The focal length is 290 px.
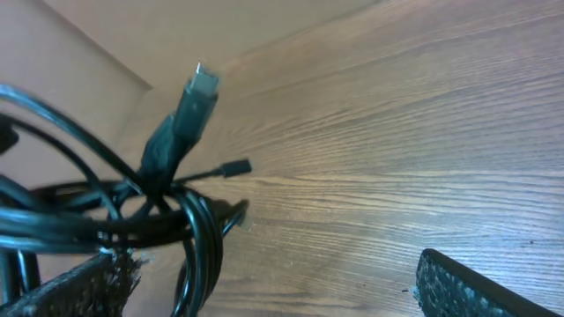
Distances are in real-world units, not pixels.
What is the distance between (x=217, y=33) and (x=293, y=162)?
454 millimetres

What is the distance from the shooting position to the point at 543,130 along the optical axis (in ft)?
0.993

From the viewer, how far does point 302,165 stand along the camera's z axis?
0.467m

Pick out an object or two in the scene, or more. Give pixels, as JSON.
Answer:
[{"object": "metal-tipped plug", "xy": [189, 100]}, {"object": "cables", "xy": [199, 230]}]

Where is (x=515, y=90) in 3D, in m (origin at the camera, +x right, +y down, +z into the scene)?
(0.282, -0.080, 0.338)

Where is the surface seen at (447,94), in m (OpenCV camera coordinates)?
(0.227, -0.085, 0.383)

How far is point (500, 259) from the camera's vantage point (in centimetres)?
27.2

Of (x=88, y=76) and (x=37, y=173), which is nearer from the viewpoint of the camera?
(x=37, y=173)

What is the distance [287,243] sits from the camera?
1.349 ft

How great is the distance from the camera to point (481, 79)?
0.367 meters

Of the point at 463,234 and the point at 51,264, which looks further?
the point at 51,264

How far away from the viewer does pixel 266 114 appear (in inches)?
23.02

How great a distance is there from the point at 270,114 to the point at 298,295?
0.342 m

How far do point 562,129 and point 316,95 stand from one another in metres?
0.335

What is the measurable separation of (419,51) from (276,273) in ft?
1.313

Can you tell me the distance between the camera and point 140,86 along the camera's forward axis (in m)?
1.051

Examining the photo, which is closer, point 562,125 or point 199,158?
point 562,125

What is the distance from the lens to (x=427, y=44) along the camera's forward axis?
44.2 cm
